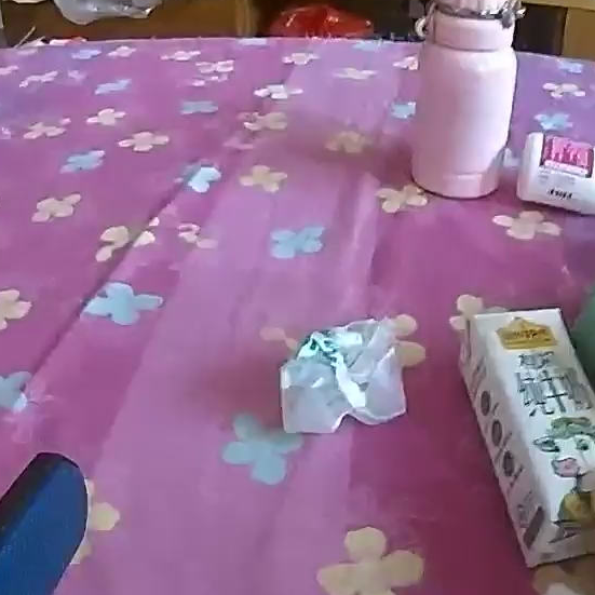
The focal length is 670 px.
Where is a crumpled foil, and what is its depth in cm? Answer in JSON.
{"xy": [342, 376], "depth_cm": 29.0}
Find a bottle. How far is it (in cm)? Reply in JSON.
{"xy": [591, 171], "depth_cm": 42.7}
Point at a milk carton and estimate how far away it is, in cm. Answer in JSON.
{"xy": [537, 432], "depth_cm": 25.1}
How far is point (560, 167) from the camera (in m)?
0.43
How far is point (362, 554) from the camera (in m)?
0.25
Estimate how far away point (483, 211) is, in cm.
45.8
